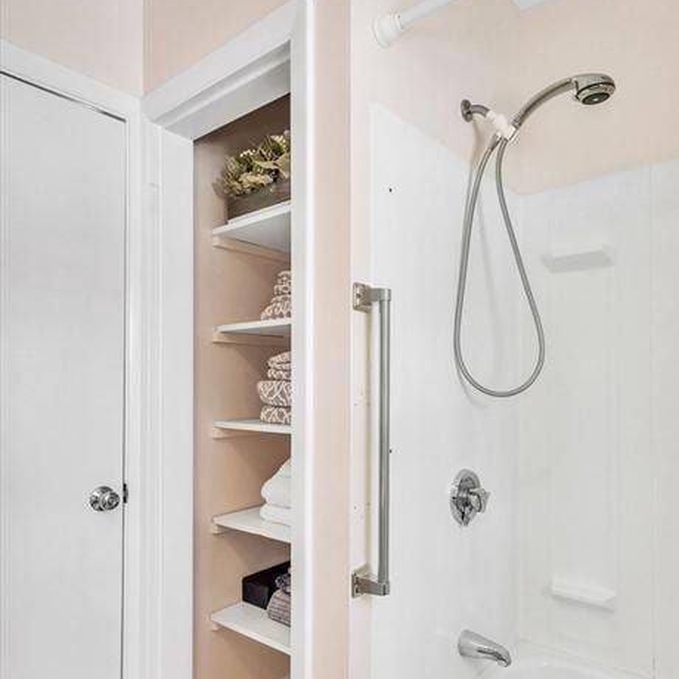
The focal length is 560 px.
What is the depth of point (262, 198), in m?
1.85
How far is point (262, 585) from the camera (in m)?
1.99
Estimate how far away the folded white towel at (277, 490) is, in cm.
176.4
